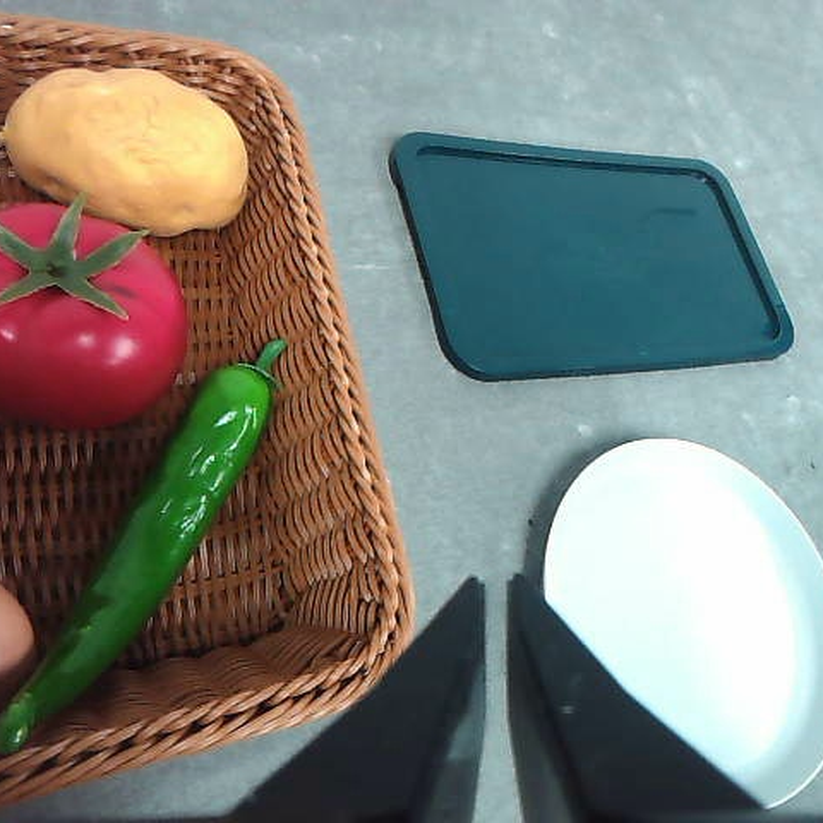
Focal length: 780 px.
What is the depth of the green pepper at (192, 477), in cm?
28.1
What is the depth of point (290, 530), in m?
0.318
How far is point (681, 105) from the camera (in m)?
0.618
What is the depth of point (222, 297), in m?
0.362
